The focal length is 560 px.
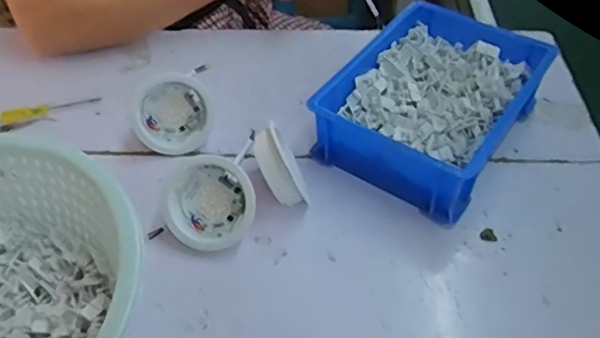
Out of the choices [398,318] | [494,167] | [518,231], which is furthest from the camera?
[494,167]

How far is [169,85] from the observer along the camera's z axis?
50.2cm

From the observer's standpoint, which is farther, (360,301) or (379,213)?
(379,213)

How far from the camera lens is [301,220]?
457 mm

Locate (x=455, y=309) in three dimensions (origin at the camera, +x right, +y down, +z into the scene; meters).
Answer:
(0.112, 0.101, 0.403)

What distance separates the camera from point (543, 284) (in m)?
0.421

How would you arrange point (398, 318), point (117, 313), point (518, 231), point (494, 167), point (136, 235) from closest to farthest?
point (117, 313), point (136, 235), point (398, 318), point (518, 231), point (494, 167)

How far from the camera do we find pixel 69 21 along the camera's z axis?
1.923 ft

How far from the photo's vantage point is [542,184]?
476mm

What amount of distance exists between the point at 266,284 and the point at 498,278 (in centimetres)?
17.4

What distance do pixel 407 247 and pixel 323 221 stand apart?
70 mm

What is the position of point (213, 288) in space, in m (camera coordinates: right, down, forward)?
(-0.065, 0.090, 0.421)

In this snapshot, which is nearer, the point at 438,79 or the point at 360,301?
the point at 360,301

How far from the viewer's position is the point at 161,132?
51.7 centimetres

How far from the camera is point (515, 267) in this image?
0.429 m

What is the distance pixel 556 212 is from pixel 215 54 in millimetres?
377

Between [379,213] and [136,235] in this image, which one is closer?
[136,235]

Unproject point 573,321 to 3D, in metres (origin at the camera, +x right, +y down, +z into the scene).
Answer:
(0.195, 0.108, 0.400)

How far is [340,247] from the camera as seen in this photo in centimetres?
44.3

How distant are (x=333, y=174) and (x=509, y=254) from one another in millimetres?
157

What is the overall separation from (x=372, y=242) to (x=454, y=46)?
22.4 cm

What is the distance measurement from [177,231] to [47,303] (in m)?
0.104

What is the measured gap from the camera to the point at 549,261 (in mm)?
433
